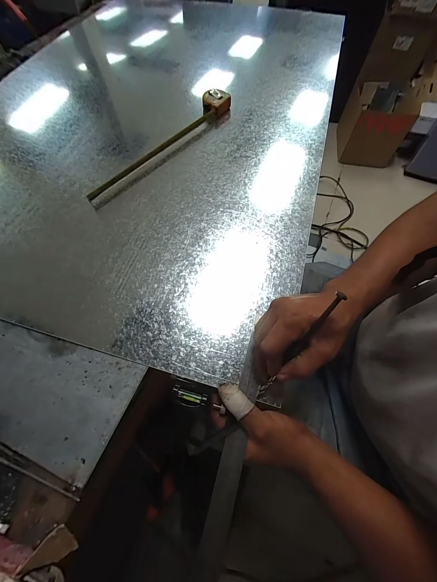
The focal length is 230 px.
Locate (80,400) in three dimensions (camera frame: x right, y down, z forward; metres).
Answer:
(-0.173, 0.137, 0.293)

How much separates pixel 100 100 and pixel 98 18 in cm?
208.3

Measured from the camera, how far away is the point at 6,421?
0.28 m

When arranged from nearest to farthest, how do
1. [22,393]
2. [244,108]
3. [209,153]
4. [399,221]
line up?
[22,393]
[399,221]
[209,153]
[244,108]

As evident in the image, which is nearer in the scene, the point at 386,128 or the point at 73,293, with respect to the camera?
the point at 73,293

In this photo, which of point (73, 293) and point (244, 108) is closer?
point (73, 293)

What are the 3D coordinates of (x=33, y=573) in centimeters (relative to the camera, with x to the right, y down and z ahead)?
(-17.0, 25.9, 21.5)

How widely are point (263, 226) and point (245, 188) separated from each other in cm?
9.5

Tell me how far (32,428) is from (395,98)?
217.9 cm

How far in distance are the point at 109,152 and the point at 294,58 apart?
0.61 metres

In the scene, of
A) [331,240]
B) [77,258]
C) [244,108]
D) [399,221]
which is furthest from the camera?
[331,240]

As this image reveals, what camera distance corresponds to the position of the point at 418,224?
30.5 cm

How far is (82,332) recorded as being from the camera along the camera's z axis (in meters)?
0.33

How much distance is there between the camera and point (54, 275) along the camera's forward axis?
1.188ft

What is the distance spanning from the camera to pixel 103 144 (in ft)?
1.63

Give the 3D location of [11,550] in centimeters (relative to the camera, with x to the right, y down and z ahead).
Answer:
(-19.8, 24.7, 22.3)

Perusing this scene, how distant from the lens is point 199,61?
73.23 inches

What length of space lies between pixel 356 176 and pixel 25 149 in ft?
5.36

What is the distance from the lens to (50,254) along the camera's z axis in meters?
0.38

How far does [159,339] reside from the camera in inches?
12.71

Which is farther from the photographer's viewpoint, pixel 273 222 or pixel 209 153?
pixel 209 153

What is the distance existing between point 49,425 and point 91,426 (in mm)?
52

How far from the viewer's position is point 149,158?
1.503 feet
